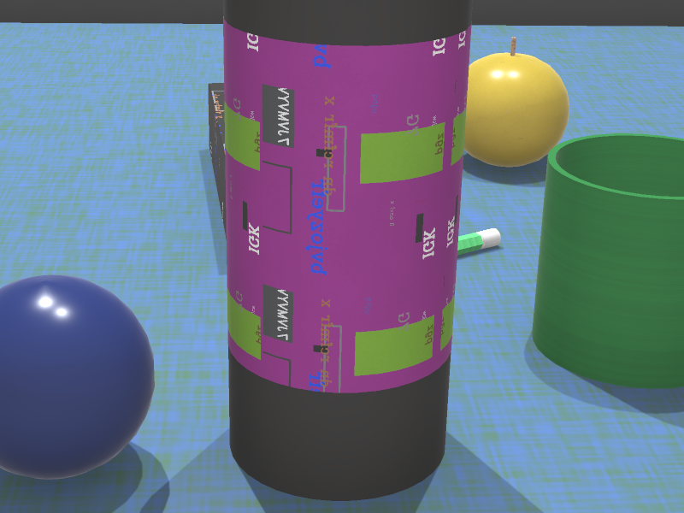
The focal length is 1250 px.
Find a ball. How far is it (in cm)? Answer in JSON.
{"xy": [68, 376], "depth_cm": 38.1}
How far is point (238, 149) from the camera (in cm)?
38.0
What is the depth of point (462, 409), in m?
0.465
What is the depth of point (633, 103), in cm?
85.9
